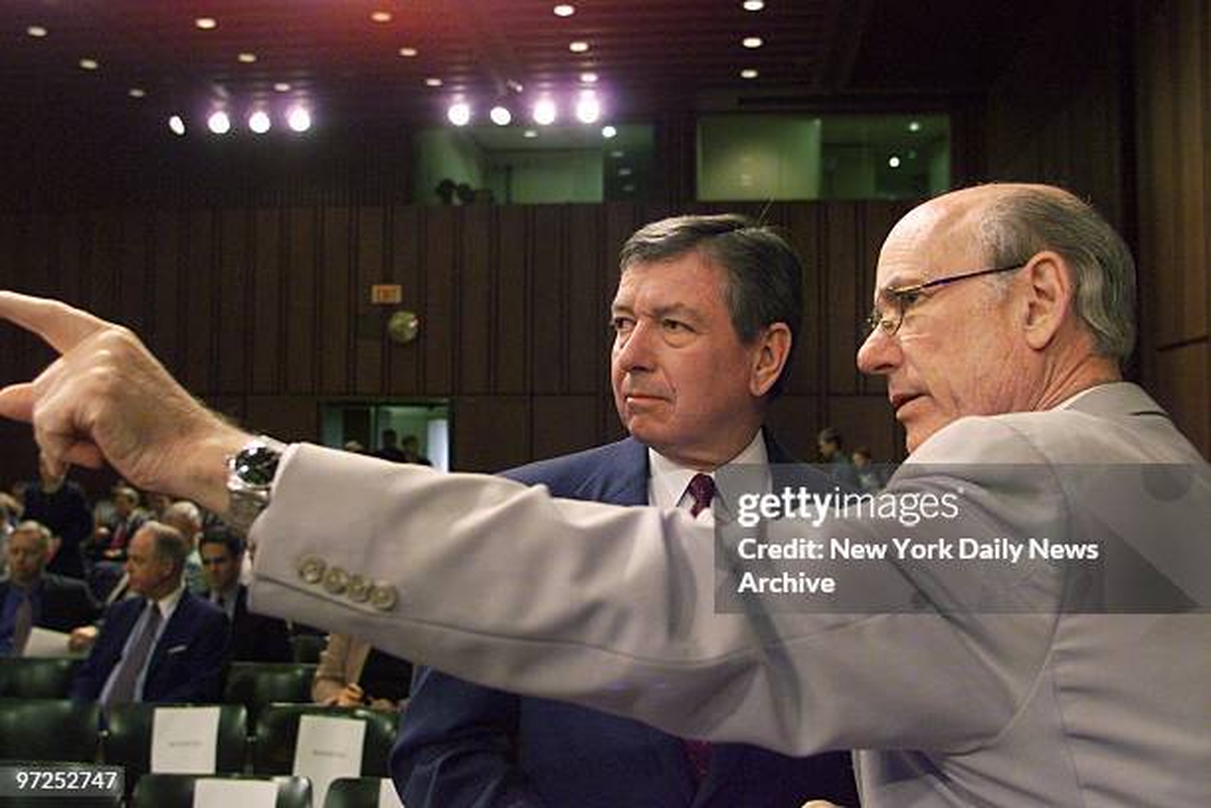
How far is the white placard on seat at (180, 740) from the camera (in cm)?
353.5
